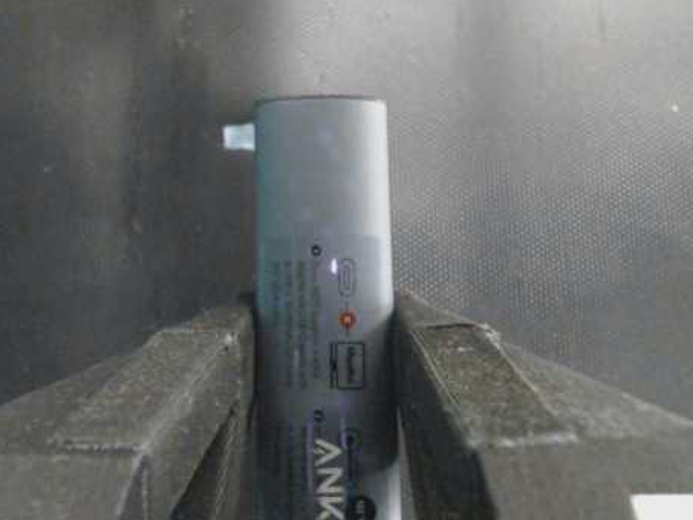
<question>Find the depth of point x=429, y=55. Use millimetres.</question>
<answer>228 millimetres</answer>
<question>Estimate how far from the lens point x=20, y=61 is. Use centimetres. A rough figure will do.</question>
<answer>21 centimetres</answer>
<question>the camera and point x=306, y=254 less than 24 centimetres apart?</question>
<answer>yes</answer>
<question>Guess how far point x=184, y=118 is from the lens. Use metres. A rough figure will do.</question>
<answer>0.22 metres</answer>
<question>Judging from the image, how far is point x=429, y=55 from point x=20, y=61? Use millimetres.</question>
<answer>92 millimetres</answer>
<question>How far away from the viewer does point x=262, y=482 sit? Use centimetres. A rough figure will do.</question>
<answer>15 centimetres</answer>
